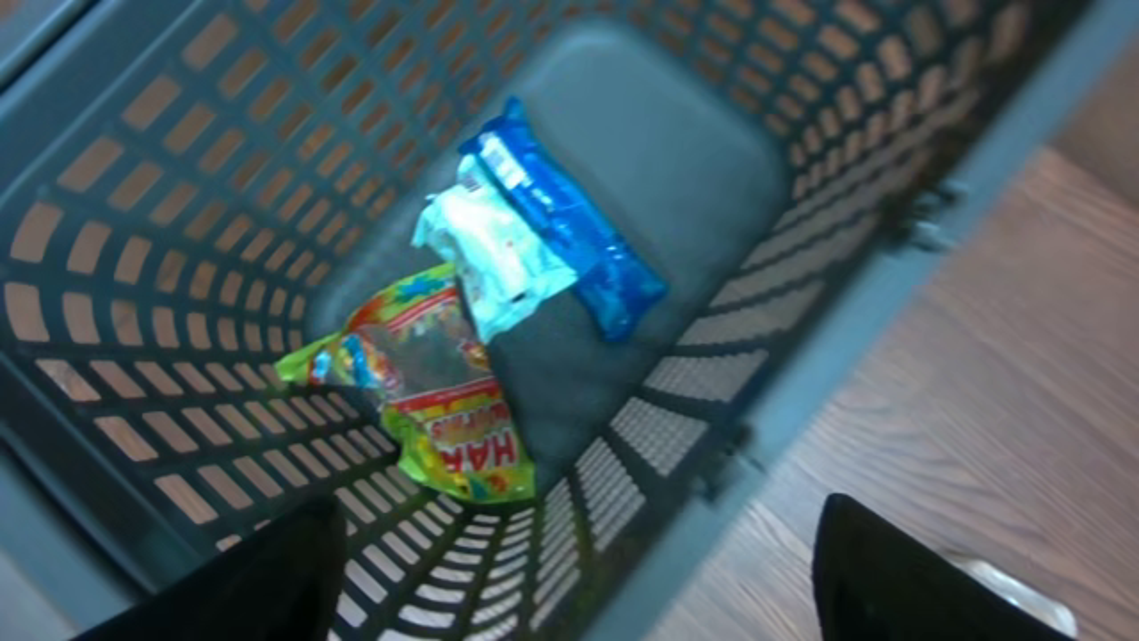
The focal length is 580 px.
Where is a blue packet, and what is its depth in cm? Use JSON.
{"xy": [618, 287], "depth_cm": 41.0}
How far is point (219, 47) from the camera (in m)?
0.257
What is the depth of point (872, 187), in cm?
25.8
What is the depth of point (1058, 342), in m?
0.448
